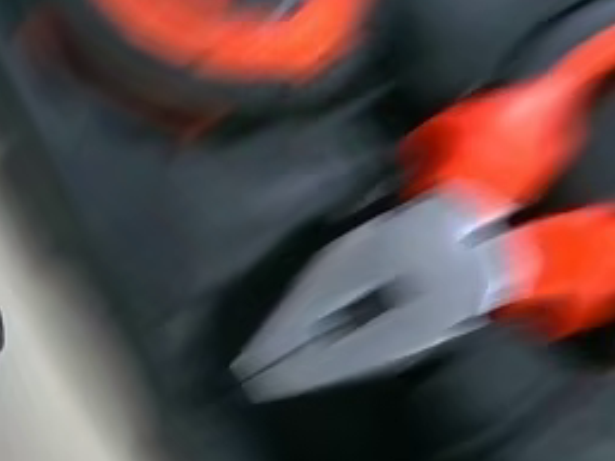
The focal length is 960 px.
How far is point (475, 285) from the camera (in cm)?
13.5
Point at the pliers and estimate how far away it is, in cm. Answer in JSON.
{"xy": [441, 266], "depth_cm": 13.4}
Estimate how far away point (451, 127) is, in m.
0.15
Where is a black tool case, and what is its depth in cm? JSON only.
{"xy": [506, 455], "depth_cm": 13.0}
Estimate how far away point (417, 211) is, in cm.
14.0
